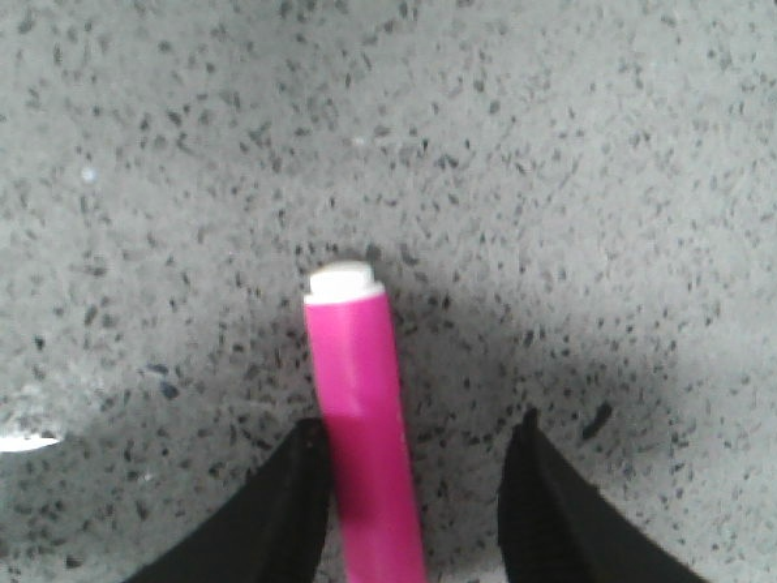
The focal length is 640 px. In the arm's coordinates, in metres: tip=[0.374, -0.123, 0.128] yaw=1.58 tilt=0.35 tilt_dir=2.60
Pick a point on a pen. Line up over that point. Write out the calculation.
Pen: at (365, 445)
Spot straight below the gripper: (415, 469)
Offset right in the image: about -0.010 m
Offset up in the image: about 0.006 m
Image right, in the arm's axes = (cos(yaw), sin(yaw)) = (cos(1.58), sin(1.58)) = (-0.009, 1.000)
Image up, in the arm's axes = (-sin(yaw), cos(yaw)) = (-1.000, -0.009)
Move = offset right * image right + offset up * image up = -0.010 * (-0.009, 1.000) + 0.006 * (-1.000, -0.009) = (-0.006, -0.010) m
Goal = tip + move = (0.374, -0.123) + (-0.006, -0.010) = (0.368, -0.133) m
Distance to move = sqrt((-0.006)^2 + (-0.010)^2) = 0.012 m
Lined up before the move (within 0.02 m)? 0.012 < 0.02, so yes
